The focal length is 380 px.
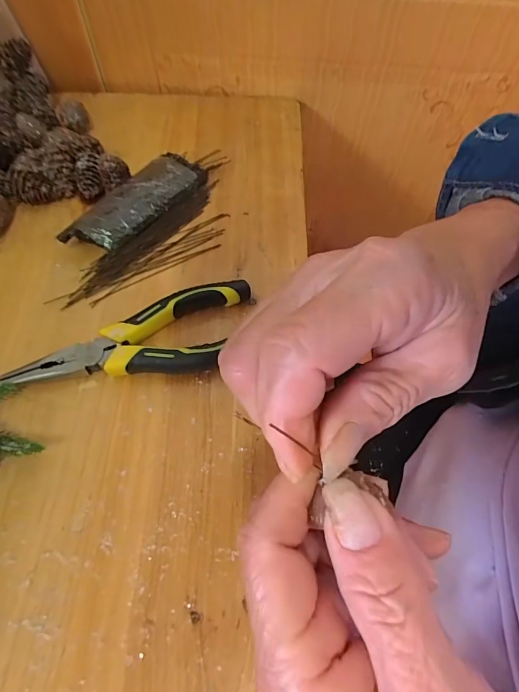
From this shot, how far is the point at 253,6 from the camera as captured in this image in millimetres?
325

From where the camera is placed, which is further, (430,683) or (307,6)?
(307,6)

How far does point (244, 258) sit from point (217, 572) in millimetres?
198

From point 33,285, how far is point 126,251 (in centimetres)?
6.5

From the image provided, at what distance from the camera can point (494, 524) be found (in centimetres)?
24.6

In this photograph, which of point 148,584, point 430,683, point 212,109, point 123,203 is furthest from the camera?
point 212,109

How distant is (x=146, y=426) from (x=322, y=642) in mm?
145

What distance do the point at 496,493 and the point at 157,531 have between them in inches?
8.62

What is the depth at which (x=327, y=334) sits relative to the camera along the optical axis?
0.350 ft

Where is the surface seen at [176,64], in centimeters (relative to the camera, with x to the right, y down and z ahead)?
(-7.9, -26.7, 36.5)

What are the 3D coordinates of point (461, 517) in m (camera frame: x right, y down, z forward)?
(0.137, 0.116, 0.261)

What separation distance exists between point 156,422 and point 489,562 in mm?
217

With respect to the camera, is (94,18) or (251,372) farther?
(94,18)

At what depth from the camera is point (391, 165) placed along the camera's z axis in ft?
1.442

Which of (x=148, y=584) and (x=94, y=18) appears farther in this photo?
(x=94, y=18)

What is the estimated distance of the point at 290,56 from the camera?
1.172 feet

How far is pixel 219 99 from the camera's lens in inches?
14.98

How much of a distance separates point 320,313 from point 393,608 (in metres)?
0.080

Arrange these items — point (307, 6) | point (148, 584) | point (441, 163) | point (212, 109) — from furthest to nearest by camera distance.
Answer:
point (441, 163), point (212, 109), point (307, 6), point (148, 584)

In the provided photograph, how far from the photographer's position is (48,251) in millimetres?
277

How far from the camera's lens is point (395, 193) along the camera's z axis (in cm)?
46.9

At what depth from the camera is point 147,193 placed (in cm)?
28.5

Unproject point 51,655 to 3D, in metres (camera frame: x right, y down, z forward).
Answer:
(-0.090, 0.135, 0.167)
